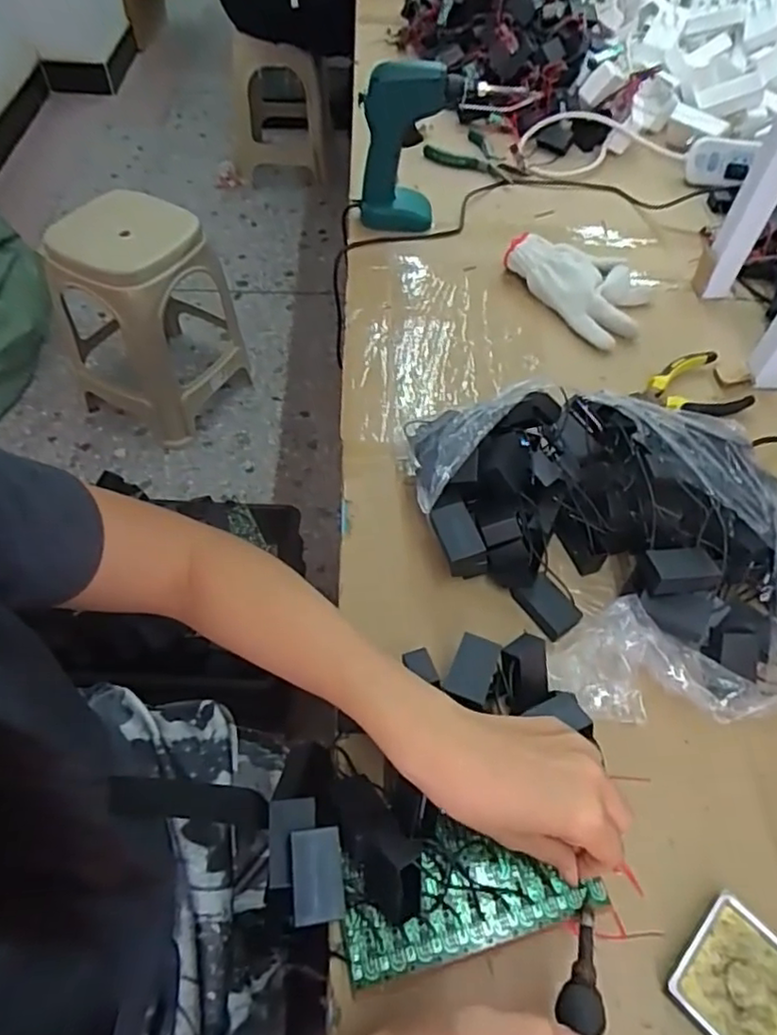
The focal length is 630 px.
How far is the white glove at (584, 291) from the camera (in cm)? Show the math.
Edges: (519, 236), (633, 339)
Physical size ~ 17.9 cm
Size in pixels = sqrt((633 - 519)**2 + (339 - 236)**2) = 154 px
Distance from the camera = focal length * physical size / size in pixels = 630 * 17.9 / 154 = 73.2 cm
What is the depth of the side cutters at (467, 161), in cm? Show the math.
Edges: (422, 149), (523, 175)
Physical size ~ 14.9 cm
Size in pixels = sqrt((523 - 422)**2 + (175 - 149)**2) = 104 px
Distance from the camera = focal length * physical size / size in pixels = 630 * 14.9 / 104 = 90.3 cm
